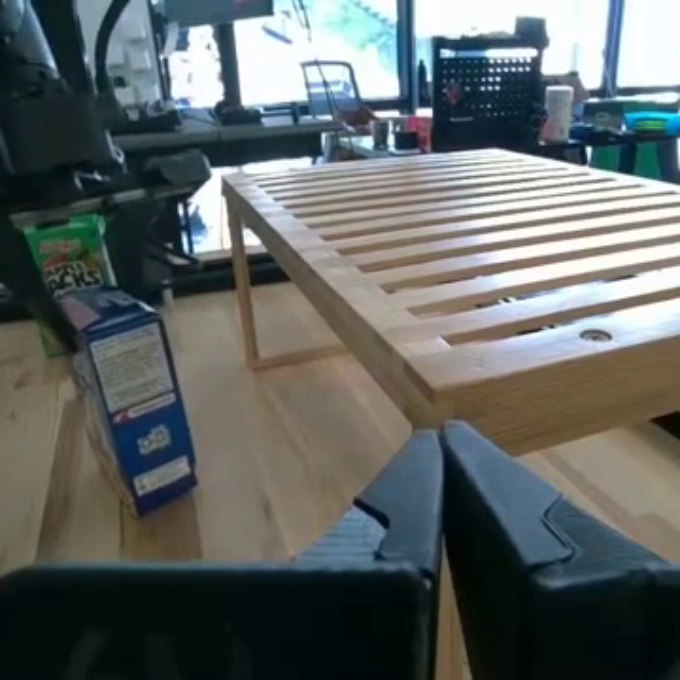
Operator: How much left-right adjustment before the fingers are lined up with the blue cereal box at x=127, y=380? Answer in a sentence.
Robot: To line the gripper up with the blue cereal box at x=127, y=380, it needs to move 15.6 cm to the left.
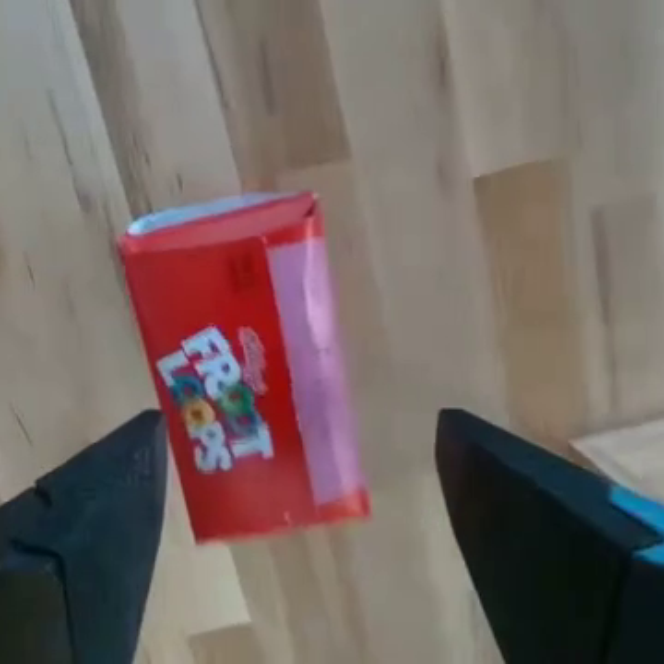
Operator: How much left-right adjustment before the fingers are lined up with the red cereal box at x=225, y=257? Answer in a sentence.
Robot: To line the gripper up with the red cereal box at x=225, y=257, it needs to move 1.6 cm to the left.
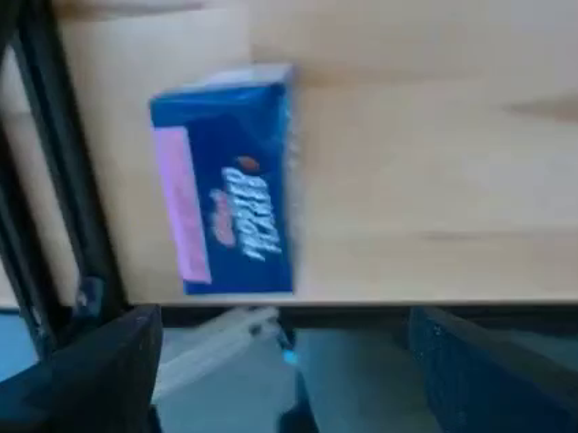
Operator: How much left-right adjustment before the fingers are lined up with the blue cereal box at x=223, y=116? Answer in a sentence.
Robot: To line the gripper up with the blue cereal box, it needs to move 1.9 cm to the left.
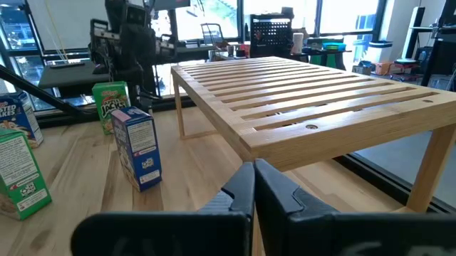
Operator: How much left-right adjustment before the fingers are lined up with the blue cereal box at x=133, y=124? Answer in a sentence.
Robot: To line the gripper up with the blue cereal box at x=133, y=124, it needs to move 15.5 cm to the left.
